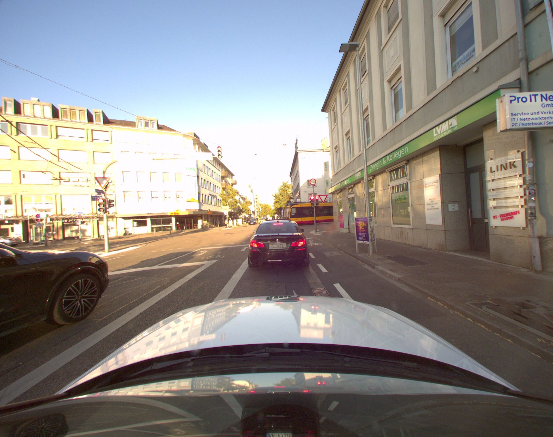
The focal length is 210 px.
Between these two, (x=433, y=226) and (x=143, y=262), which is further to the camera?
(x=143, y=262)

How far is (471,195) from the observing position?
6249 mm

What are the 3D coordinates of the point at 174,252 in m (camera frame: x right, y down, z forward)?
(-5.33, 1.73, 10.40)

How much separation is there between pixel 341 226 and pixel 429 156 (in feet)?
30.3

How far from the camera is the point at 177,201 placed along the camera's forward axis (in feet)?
113

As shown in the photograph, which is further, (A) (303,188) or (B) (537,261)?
(A) (303,188)

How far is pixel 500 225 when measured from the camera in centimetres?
475

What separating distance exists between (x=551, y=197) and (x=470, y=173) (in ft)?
8.58

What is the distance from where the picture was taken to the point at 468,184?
627 centimetres

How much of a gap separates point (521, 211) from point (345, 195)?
37.0ft

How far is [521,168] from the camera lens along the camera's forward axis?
14.0ft

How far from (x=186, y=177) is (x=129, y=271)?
32.2 m

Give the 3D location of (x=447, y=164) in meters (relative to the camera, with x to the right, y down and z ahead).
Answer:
(5.19, -1.61, 6.41)

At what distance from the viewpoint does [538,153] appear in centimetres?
401

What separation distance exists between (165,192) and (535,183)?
38422mm

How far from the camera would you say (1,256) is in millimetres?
2486

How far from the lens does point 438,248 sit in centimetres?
668

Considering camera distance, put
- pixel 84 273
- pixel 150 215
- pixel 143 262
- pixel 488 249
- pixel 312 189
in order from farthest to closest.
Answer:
pixel 312 189 > pixel 150 215 > pixel 143 262 > pixel 488 249 > pixel 84 273

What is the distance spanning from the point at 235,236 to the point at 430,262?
15.0 metres

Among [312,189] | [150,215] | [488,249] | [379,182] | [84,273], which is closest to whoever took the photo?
[84,273]

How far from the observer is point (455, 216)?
252 inches

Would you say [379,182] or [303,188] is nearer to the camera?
[379,182]

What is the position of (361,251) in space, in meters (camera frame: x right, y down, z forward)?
(2.90, 1.22, 7.44)
